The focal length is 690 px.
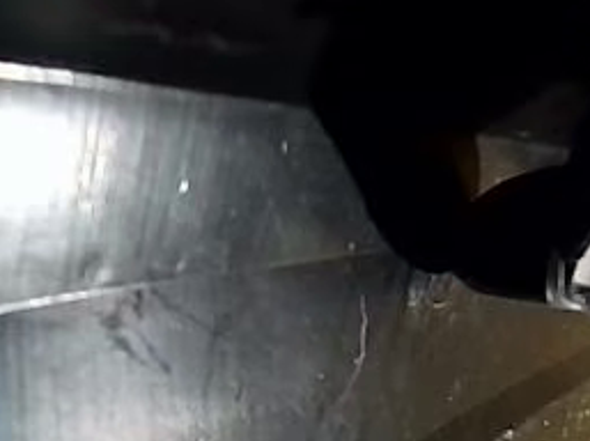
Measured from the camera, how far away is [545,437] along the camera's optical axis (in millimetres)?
114

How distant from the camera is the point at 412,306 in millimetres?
99

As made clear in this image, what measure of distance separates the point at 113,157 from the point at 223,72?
0.043ft

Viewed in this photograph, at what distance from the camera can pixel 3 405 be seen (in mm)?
62

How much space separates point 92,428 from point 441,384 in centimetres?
5.5

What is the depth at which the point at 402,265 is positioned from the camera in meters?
0.10

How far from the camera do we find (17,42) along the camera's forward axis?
61mm

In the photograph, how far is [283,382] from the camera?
8.5 cm

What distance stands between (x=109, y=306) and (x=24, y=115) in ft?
0.07

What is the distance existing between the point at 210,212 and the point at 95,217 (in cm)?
1.3

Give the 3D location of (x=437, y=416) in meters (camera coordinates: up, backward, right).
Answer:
(-0.029, -0.100, 0.022)

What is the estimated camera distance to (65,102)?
0.213ft

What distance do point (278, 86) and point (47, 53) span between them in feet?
0.07

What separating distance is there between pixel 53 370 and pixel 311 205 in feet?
0.12

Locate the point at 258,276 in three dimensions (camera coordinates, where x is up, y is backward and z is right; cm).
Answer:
(-0.7, -8.2, -0.4)

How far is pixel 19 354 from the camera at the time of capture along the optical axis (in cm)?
6.4

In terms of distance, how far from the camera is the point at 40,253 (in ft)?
0.21

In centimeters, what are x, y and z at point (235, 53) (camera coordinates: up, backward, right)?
(1.5, -6.9, -0.5)
